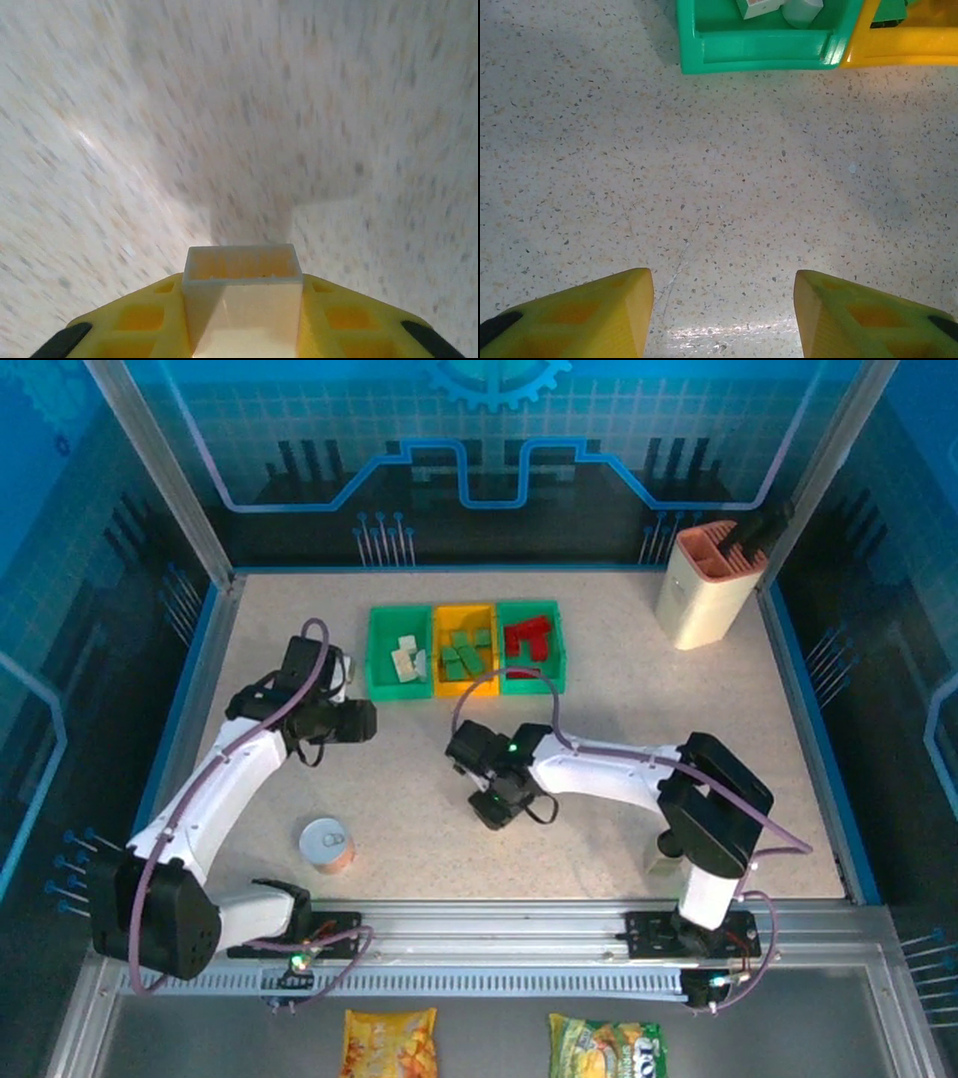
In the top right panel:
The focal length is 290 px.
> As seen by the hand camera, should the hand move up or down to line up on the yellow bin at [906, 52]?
up
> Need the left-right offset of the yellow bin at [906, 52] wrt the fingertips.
13.7 centimetres right
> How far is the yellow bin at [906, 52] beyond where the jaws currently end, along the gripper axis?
roughly 17.2 centimetres
